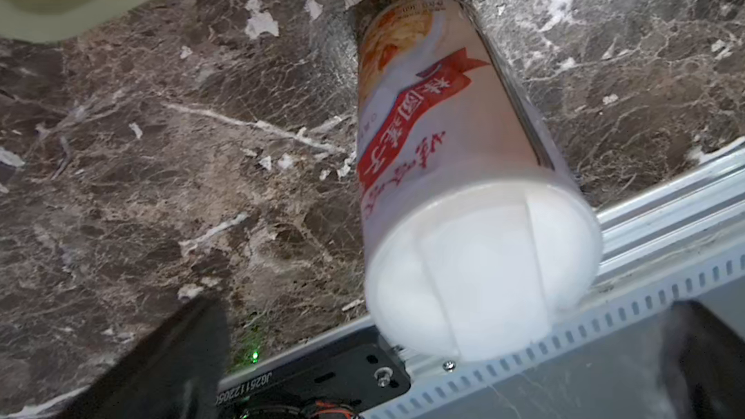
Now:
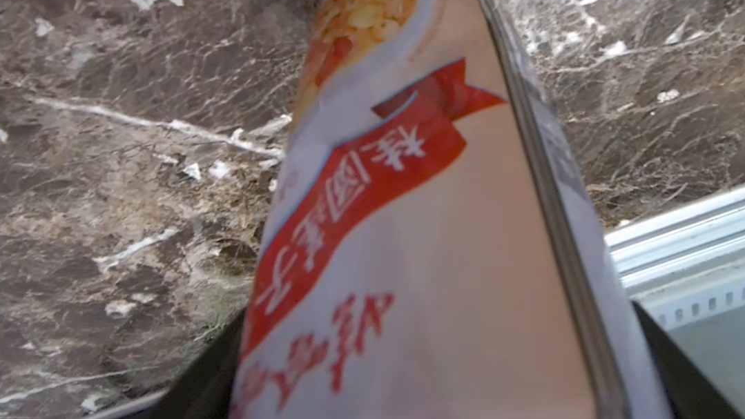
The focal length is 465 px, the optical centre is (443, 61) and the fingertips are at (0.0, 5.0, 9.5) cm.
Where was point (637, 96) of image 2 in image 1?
[588, 100]
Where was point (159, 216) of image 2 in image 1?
[235, 202]
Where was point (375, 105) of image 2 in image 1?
[417, 73]
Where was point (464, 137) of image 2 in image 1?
[469, 78]
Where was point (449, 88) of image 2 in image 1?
[458, 61]
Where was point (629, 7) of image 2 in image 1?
[574, 32]
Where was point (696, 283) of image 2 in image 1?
[657, 268]
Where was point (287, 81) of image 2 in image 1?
[341, 90]
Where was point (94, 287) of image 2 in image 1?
[174, 270]
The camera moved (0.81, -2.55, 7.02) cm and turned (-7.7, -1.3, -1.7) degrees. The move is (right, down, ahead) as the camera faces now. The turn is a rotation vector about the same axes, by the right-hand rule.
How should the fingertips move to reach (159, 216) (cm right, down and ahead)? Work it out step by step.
Same point in image 1: (235, 202)
Lens distortion: small
Without the rotation = (235, 202) rotated by (7.7, 1.3, 1.7) degrees = (250, 129)
Shift in x = 250 - 159 = 91 px
Pixels from centre = 250 - 443 = -193 px
Depth = (focal length * move right - pixels from centre * move ahead) / shift = (465 * 0.81 - (-193) * 7.02) / 91 = (376.65 - (-1354.86)) / 91 = 1731.51 / 91 = 19.0 cm
Right of the camera ≈ -11.6 cm
Down from the camera ≈ 5.9 cm
Offset = (right, down, depth) - fingertips = (-11.6, 5.9, 19.0) - (0.0, 5.0, 9.5) = (-11.6, 0.9, 9.5) cm
If I closed now, would that point be between the fingertips? no
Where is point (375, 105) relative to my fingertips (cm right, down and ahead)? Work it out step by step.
Same point in image 1: (417, 73)
Lens distortion: small
Without the rotation = (417, 73) rotated by (7.7, 1.3, 1.7) degrees = (428, 10)
Shift in y = 10 - 105 = -95 px
Pixels from centre = 10 - 61 = -51 px
Depth = (focal length * move down - pixels from centre * move ahead) / shift = (465 * (-2.55) - (-51) * 7.02) / (-95) = (-1185.75 - (-358.02)) / (-95) = -827.73 / (-95) = 8.7 cm
Right of the camera = (x - centre x) * depth / focal length = (375 - 443) * 8.7 / 465 = -1.3 cm
Down from the camera = (y - centre y) * depth / focal length = (105 - 61) * 8.7 / 465 = 0.8 cm
Offset = (right, down, depth) - fingertips = (-1.3, 0.8, 8.7) - (0.0, 5.0, 9.5) = (-1.3, -4.2, -0.8) cm
If I closed now, would that point be between the fingertips? no
